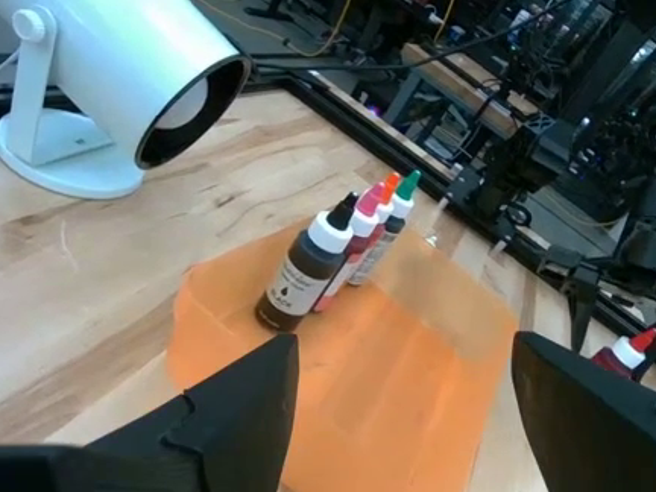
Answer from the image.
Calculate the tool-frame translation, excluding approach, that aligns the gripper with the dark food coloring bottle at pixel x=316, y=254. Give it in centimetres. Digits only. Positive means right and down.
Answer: [-4.3, 4.7]
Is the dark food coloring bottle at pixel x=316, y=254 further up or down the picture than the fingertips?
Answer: up
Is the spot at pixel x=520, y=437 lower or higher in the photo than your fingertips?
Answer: lower
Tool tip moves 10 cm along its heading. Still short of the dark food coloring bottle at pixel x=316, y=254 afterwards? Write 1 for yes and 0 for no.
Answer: 1
